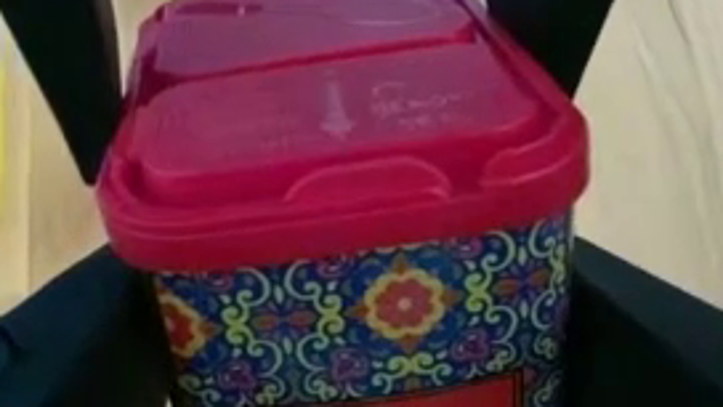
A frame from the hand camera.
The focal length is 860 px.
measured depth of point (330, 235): 0.08 m
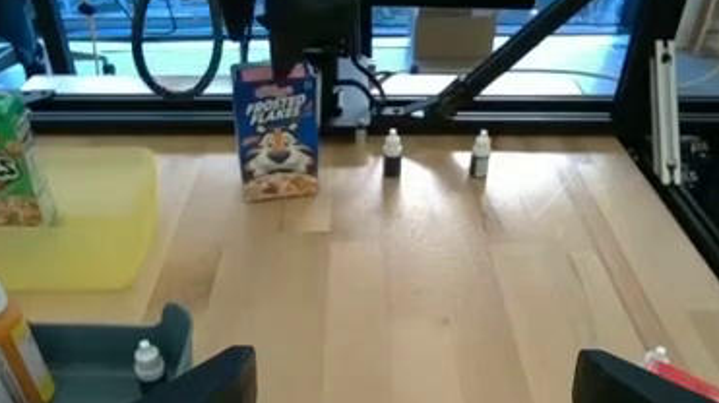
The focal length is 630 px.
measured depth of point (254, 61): 0.60 m
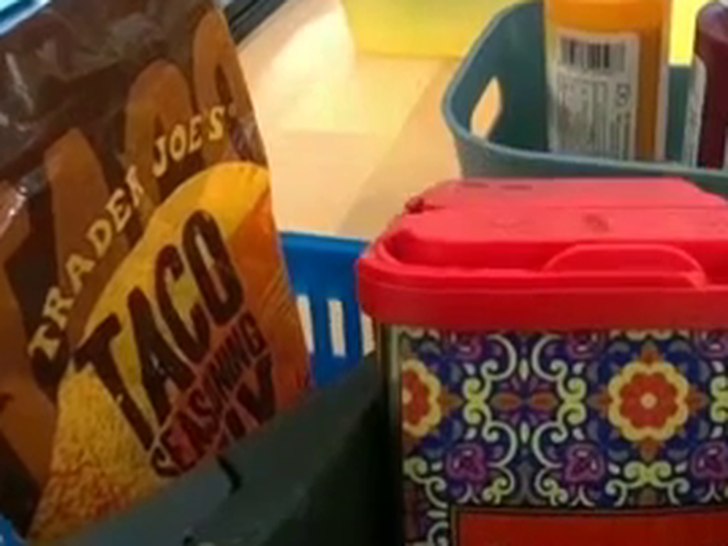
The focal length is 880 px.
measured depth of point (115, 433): 0.12 m
